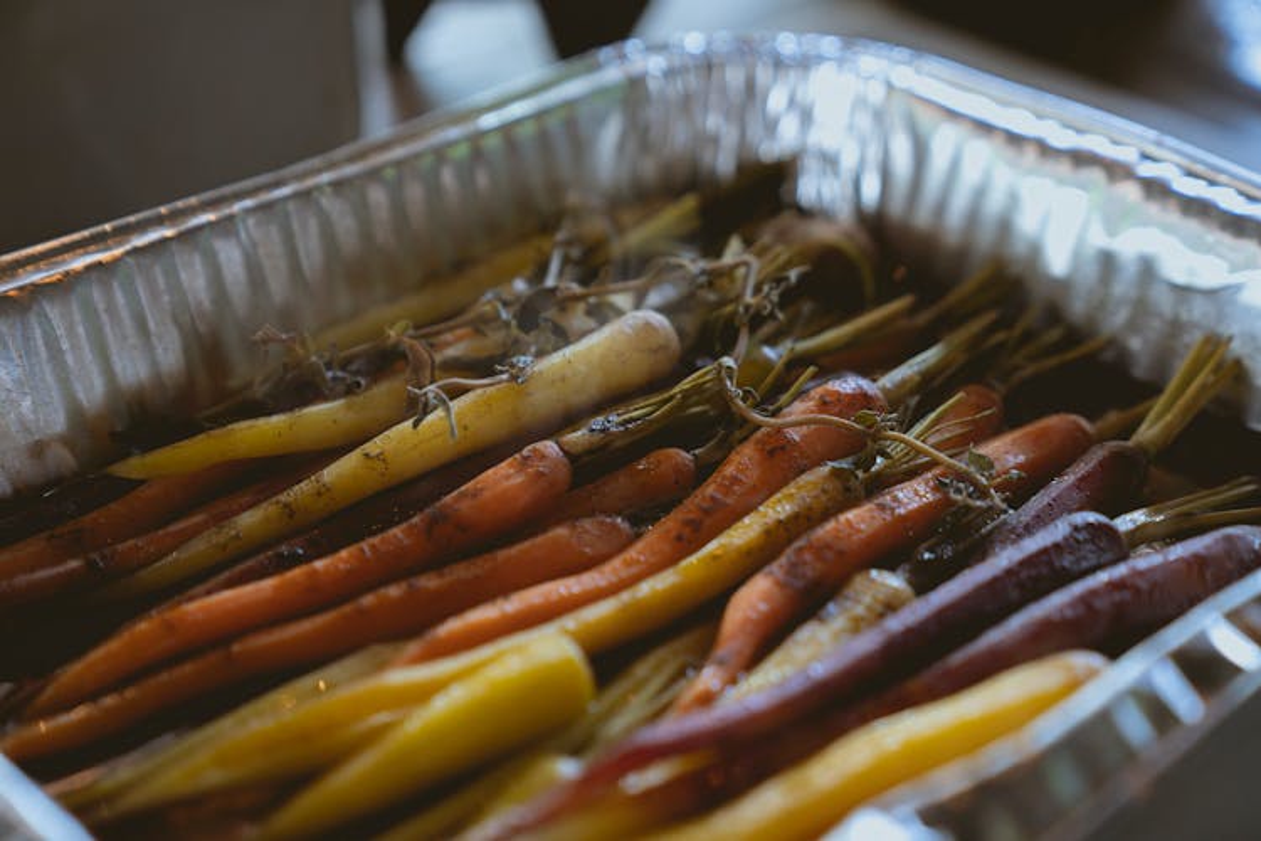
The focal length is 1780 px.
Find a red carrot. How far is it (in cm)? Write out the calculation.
Pixel: (849, 665)
Edges: (496, 836), (1117, 534)
Size in the image = √((1117 − 496)² + (836 − 534)²) = 691 px
Actual size ≈ 14.5 cm
Distance from the camera = focal length × actual size ÷ size in the image = 1780 × 14.5 ÷ 691 = 37.4 cm
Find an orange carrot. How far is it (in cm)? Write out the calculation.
Pixel: (328, 577)
Edges: (31, 708), (570, 471)
Size in the image = √((570 − 31)² + (708 − 471)²) = 589 px
Actual size ≈ 13.5 cm
Distance from the camera = focal length × actual size ÷ size in the image = 1780 × 13.5 ÷ 589 = 40.8 cm
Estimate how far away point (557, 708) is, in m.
0.367
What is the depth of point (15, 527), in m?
0.440
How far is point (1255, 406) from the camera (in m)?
0.471
